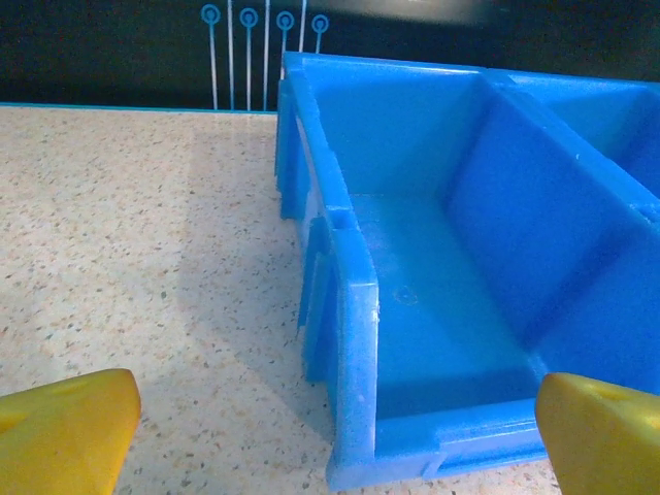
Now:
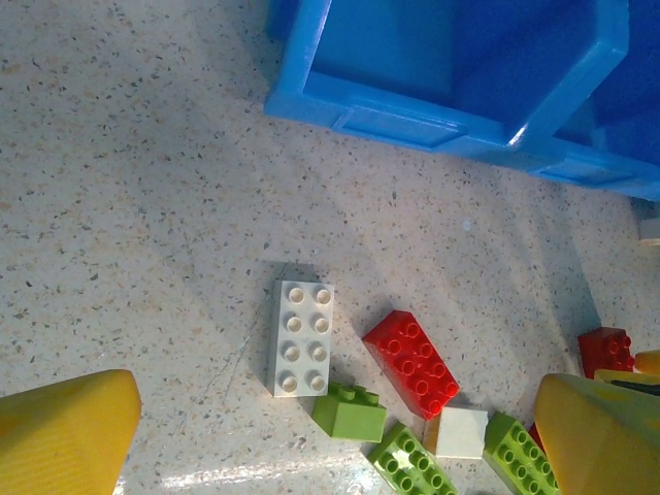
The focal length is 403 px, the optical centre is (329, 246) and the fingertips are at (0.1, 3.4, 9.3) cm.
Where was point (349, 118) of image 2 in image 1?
[442, 460]
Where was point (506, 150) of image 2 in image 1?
out of view
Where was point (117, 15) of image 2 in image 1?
[141, 423]
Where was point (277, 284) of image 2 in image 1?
out of view
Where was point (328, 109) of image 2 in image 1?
[413, 462]
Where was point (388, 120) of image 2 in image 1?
[491, 440]
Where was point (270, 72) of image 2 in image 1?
[321, 422]
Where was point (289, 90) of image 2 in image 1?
[357, 461]
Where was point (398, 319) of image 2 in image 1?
out of view
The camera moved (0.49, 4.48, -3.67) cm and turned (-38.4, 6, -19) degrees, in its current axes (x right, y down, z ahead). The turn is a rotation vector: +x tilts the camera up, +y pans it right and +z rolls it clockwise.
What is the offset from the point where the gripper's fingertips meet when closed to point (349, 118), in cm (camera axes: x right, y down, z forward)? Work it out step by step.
Match in image 1: (442, 460)
Lens distortion: small
Corrected for the turn = (442, 460) rotated by (38.4, -6, 19) degrees = (363, 190)
Shift in y = 190 − 118 = 72 px
Pixels from centre = 190 − 246 = -56 px
Depth = (focal length × move down − pixels from centre × move ahead) ÷ shift = (403 × 4.48 − (-56) × (-3.67)) ÷ 72 = (1805.44 − 205.52) ÷ 72 = 1599.92 ÷ 72 = 22.2 cm
Right of the camera = (x − centre x) × depth ÷ focal length = (349 − 329) × 22.2 ÷ 403 = 1.1 cm
Down from the camera = (y − centre y) × depth ÷ focal length = (118 − 246) × 22.2 ÷ 403 = -7.1 cm
From the fingertips = (right, down, depth) − fingertips = (1.1, -7.1, 22.2) − (0.1, 3.4, 9.3) = (1.0, -10.5, 12.9) cm
Between the fingers? no
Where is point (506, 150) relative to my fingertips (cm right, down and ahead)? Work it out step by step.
Match in image 1: out of view, so can't triangulate
Depth ≈ 24.5 cm
Right of the camera ≈ 10.9 cm
Down from the camera ≈ -5.9 cm
From the fingertips = (right, down, depth) − fingertips = (10.9, -5.9, 24.5) − (0.1, 3.4, 9.3) = (10.8, -9.3, 15.2) cm
Between the fingers? no
